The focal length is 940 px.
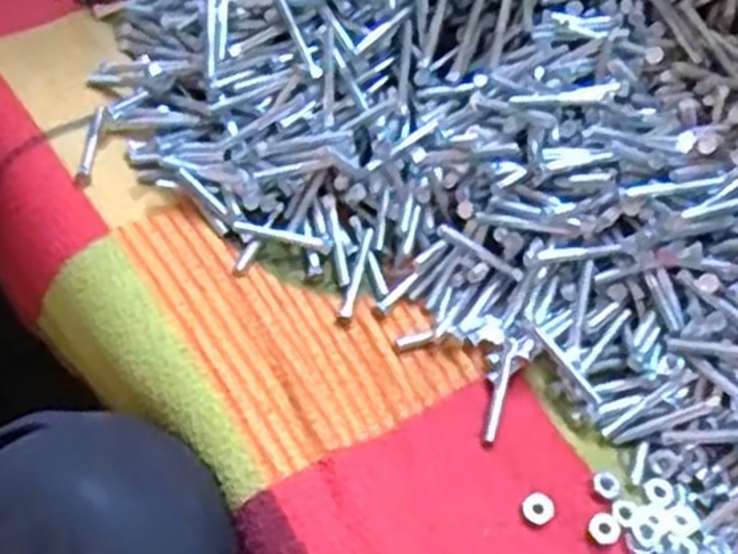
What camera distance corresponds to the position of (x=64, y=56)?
0.610 metres

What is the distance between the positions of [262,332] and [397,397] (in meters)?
0.081

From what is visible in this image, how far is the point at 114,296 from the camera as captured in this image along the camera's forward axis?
511mm

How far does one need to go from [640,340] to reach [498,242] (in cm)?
9.2

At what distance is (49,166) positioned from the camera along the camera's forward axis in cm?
54.7

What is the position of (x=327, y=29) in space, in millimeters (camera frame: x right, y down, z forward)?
(-25, -146, 554)

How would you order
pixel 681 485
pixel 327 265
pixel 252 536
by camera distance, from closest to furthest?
pixel 252 536 < pixel 681 485 < pixel 327 265

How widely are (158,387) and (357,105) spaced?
203 mm

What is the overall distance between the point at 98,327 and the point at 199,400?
0.253 feet

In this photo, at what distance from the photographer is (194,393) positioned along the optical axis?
1.582 ft

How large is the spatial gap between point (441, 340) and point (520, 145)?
4.71 inches

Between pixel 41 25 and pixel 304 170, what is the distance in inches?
8.91

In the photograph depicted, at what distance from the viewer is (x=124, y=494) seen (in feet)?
1.299

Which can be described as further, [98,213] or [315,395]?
[98,213]

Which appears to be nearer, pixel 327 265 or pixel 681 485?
pixel 681 485

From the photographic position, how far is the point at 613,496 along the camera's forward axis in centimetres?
48.2

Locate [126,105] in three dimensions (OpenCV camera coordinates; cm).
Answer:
(-15.0, -10.6, 57.5)

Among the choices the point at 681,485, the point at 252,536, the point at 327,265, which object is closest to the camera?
the point at 252,536

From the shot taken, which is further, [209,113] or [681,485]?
[209,113]

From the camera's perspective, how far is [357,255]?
1.772 ft

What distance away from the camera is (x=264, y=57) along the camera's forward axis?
1.839 feet

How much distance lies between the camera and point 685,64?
0.561 meters

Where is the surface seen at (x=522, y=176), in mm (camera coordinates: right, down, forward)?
(85, -56, 531)
